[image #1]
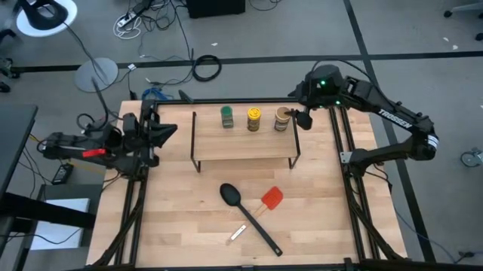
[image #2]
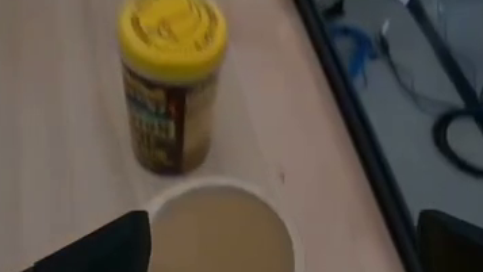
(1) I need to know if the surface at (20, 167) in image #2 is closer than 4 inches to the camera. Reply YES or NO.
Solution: NO
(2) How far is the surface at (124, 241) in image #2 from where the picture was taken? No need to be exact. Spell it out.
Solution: three inches
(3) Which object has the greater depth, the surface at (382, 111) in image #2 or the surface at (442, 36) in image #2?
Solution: the surface at (442, 36) in image #2
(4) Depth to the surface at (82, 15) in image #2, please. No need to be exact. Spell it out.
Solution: thirteen inches
